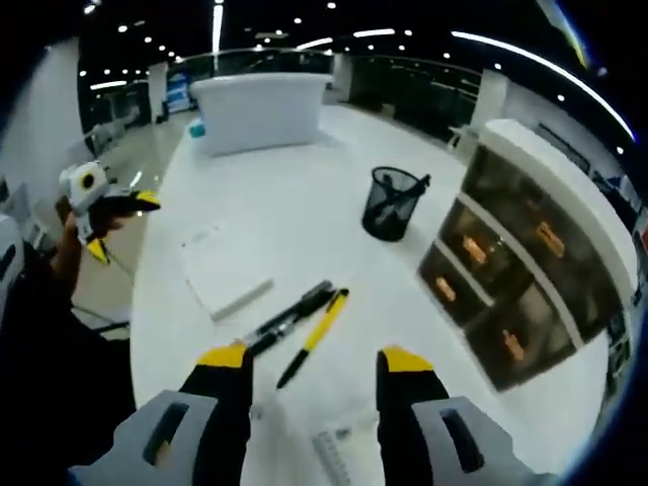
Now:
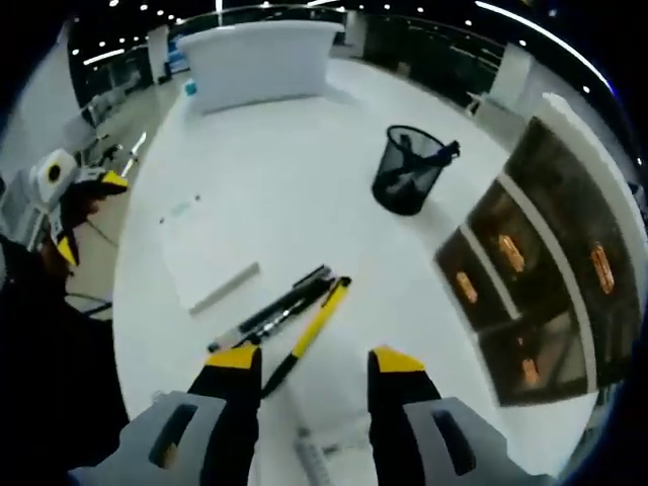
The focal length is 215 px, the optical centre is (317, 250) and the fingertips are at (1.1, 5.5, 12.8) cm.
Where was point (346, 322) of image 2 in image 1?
[347, 324]
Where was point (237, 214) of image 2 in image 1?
[250, 242]
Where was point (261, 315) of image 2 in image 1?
[275, 320]
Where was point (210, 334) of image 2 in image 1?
[230, 336]
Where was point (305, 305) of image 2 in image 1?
[312, 311]
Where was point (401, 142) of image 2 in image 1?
[384, 180]
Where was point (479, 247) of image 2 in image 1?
[451, 254]
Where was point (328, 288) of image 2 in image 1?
[330, 297]
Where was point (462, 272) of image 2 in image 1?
[440, 278]
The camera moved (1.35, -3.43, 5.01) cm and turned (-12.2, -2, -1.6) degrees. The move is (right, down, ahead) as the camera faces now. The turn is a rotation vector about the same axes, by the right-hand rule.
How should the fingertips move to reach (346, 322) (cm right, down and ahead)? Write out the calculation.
In image 1: (347, 324)
Lens distortion: small
With the camera's turn undone = (347, 324) rotated by (12.2, 2, 1.6) degrees = (352, 277)
Disparity in y = 277 - 322 = -45 px
Pixels from centre = 277 - 250 = 27 px
Depth = (focal length * move down - pixels from centre * move ahead) / disparity = (215 * (-3.43) - 27 * 5.01) / (-45) = (-737.45 - 135.27) / (-45) = -872.72 / (-45) = 19.4 cm
Right of the camera: about 2.7 cm
Down from the camera: about 6.8 cm
Offset = (right, down, depth) - fingertips = (2.7, 6.8, 19.4) - (1.1, 5.5, 12.8) = (1.6, 1.3, 6.6) cm
Between the fingers? no
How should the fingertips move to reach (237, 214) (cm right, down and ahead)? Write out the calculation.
In image 1: (250, 242)
Lens distortion: too large to triangulate
Estimated depth: about 25.6 cm
Right of the camera: about -10.2 cm
Down from the camera: about -4.6 cm
Offset = (right, down, depth) - fingertips = (-10.2, -4.6, 25.6) - (1.1, 5.5, 12.8) = (-11.3, -10.1, 12.8) cm
Between the fingers? no
